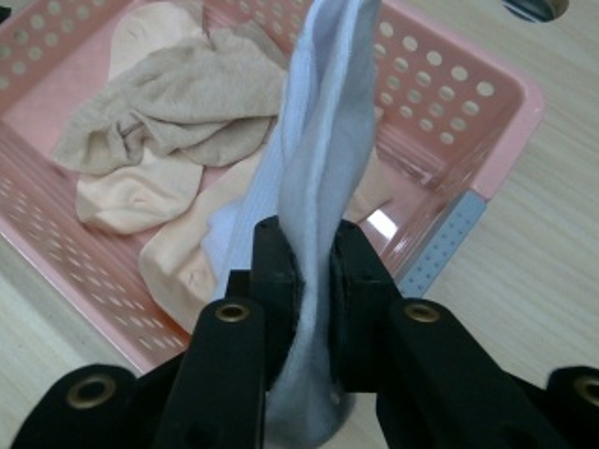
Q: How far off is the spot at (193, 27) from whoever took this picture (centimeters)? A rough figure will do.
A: Maybe 29 cm.
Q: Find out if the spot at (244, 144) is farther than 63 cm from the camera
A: no
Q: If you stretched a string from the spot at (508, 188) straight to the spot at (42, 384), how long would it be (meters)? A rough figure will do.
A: About 0.31 m.
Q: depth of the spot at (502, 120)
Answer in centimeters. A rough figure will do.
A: Close to 21 cm.
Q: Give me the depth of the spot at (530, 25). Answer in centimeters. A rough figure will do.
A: 31 cm, roughly.
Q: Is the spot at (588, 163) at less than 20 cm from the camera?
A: no
